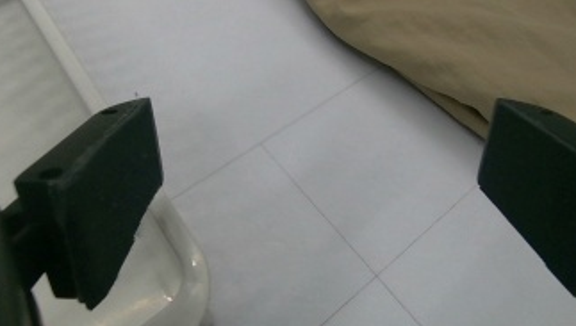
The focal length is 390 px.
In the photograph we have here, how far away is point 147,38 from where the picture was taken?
0.25 meters

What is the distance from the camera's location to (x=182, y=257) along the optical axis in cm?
10.1

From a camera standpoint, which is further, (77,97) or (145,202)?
(77,97)

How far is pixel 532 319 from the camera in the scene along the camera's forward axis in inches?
6.86

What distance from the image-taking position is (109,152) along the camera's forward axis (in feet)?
0.25

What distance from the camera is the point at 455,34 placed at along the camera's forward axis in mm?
210

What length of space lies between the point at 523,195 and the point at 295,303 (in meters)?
0.12

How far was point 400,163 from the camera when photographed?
0.697ft

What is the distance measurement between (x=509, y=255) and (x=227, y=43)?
204 mm

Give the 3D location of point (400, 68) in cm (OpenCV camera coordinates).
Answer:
(6.5, -5.5, 22.1)

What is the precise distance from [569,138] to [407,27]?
162mm

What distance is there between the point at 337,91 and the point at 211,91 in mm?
76

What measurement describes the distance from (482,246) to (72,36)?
0.27 metres

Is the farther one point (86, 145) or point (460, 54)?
point (460, 54)

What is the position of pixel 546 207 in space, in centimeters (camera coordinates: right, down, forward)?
(5.2, 0.9, 7.6)

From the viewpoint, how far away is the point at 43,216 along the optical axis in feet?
0.22

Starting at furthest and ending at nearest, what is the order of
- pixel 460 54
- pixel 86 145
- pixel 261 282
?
1. pixel 460 54
2. pixel 261 282
3. pixel 86 145

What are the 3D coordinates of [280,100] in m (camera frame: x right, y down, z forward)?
(-0.004, -0.037, 0.231)

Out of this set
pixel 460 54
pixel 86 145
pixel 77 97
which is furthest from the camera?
pixel 77 97

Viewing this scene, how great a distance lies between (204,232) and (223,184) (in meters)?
0.03

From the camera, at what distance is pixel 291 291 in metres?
0.18

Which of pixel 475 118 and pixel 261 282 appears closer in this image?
pixel 261 282

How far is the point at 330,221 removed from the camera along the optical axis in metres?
0.19
